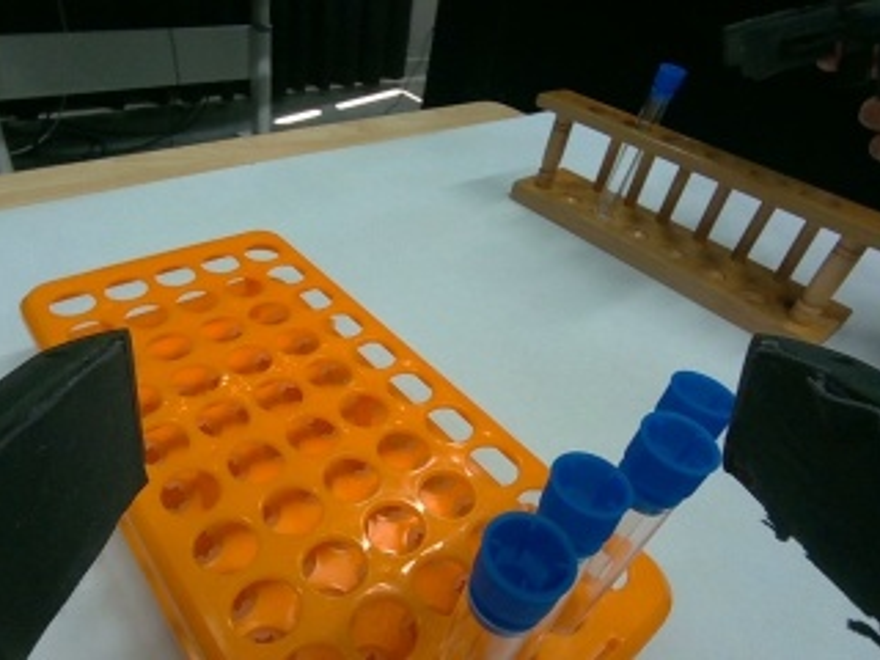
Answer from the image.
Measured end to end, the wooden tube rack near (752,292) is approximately 0.22 meters.
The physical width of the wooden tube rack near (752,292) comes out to 0.09 meters.
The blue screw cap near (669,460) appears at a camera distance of 0.12 meters.
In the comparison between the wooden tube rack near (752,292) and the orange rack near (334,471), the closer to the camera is the orange rack.
